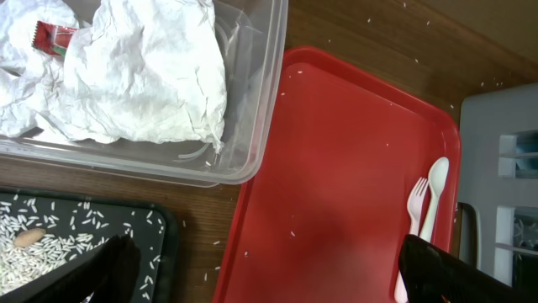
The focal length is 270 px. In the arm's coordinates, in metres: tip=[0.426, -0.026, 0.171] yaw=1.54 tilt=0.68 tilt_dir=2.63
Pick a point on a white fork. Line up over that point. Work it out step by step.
White fork: at (415, 200)
Going straight down, the gripper lands at: (202, 209)
Offset right in the image: about 0.270 m
Offset up in the image: about 0.006 m
Image right, in the arm's axes = (cos(yaw), sin(yaw)) = (cos(1.54), sin(1.54)) = (0.031, 1.000)
Image up, in the arm's axes = (-sin(yaw), cos(yaw)) = (-1.000, 0.031)
Move = offset right * image right + offset up * image up = 0.270 * (0.031, 1.000) + 0.006 * (-1.000, 0.031) = (0.002, 0.270) m
New position = tip + move = (0.426, -0.026) + (0.002, 0.270) = (0.428, 0.244) m
Length of the move = sqrt(0.002^2 + 0.270^2) = 0.270 m
Lined up already (within 0.02 m)? 0.270 >= 0.02, so no
